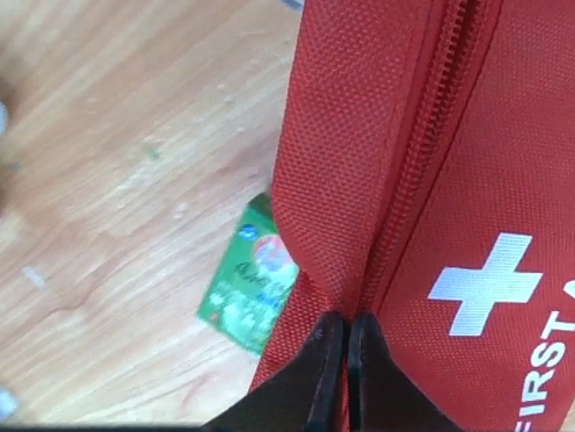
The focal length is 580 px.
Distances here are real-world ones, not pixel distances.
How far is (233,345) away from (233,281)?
0.05m

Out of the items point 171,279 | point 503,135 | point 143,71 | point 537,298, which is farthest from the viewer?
point 171,279

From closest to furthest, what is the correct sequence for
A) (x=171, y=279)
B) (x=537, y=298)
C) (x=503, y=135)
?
1. (x=503, y=135)
2. (x=537, y=298)
3. (x=171, y=279)

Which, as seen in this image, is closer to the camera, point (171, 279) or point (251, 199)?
point (251, 199)

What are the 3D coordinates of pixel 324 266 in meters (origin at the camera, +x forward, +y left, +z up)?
(0.134, -0.009, -0.012)

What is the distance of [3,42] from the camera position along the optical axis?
0.25 meters

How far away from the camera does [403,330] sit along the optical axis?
0.15m

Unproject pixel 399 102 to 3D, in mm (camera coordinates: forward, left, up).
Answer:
(116, -23, 23)

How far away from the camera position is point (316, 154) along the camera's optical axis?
12.8 cm

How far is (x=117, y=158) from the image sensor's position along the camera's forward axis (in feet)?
0.83

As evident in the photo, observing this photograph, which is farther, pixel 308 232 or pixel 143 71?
pixel 143 71

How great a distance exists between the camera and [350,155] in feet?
0.41

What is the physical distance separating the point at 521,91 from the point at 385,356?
72 mm

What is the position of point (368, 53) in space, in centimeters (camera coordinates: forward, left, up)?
(11.7, -1.6, 3.2)

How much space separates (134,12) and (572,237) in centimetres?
17.6

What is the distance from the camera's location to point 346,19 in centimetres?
11.7

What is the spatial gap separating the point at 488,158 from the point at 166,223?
0.16 metres

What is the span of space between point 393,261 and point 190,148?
129 mm

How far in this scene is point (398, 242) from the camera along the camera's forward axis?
131 millimetres

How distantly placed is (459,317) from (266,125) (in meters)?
0.11

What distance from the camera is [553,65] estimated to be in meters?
0.14

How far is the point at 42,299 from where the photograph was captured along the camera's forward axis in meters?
0.29

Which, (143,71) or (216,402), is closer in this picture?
(143,71)
